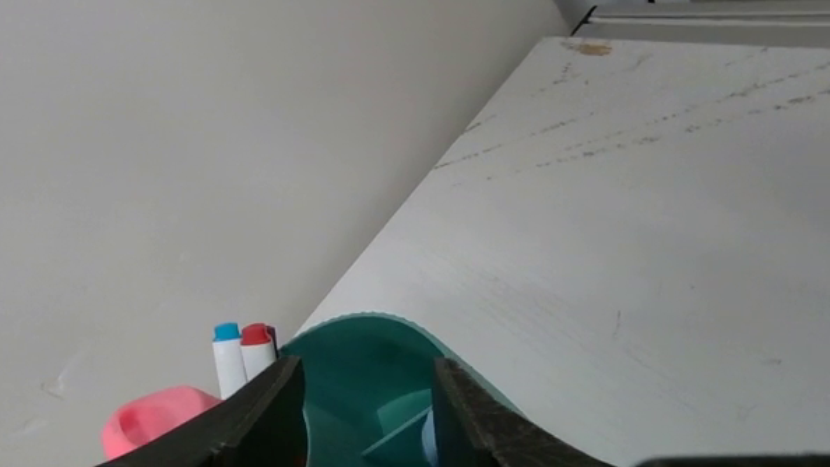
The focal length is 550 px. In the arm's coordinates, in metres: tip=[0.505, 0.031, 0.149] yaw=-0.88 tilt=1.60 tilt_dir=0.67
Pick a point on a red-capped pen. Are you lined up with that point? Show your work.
Red-capped pen: pixel (257, 344)
Spot straight below the gripper: (431, 416)
Offset right in the image ~ -0.068 m
Offset up in the image ~ 0.047 m
Image right, in the arm's axes = (cos(yaw), sin(yaw)) = (cos(-0.88), sin(-0.88)) = (0.637, -0.771)
Image up, in the arm's axes = (-sin(yaw), cos(yaw)) = (0.771, 0.637)
Move = offset right * image right + offset up * image up = -0.068 * (0.637, -0.771) + 0.047 * (0.771, 0.637) = (-0.007, 0.082) m
Goal = tip + move = (0.505, 0.031) + (-0.007, 0.082) = (0.498, 0.113) m
Length of the move = sqrt((-0.007)**2 + 0.082**2) = 0.082 m
Lined up (within 0.02 m)? 0.082 >= 0.02, so no
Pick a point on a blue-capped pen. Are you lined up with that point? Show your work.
Blue-capped pen: pixel (227, 355)
Spot straight below the gripper: (431, 416)
Offset right in the image ~ -0.087 m
Offset up in the image ~ 0.050 m
Image right, in the arm's axes = (cos(yaw), sin(yaw)) = (cos(-0.88), sin(-0.88)) = (0.637, -0.771)
Image up, in the arm's axes = (-sin(yaw), cos(yaw)) = (0.771, 0.637)
Move = offset right * image right + offset up * image up = -0.087 * (0.637, -0.771) + 0.050 * (0.771, 0.637) = (-0.017, 0.099) m
Goal = tip + move = (0.505, 0.031) + (-0.017, 0.099) = (0.488, 0.130) m
Length of the move = sqrt((-0.017)**2 + 0.099**2) = 0.100 m
Lined up (within 0.02 m)? 0.100 >= 0.02, so no
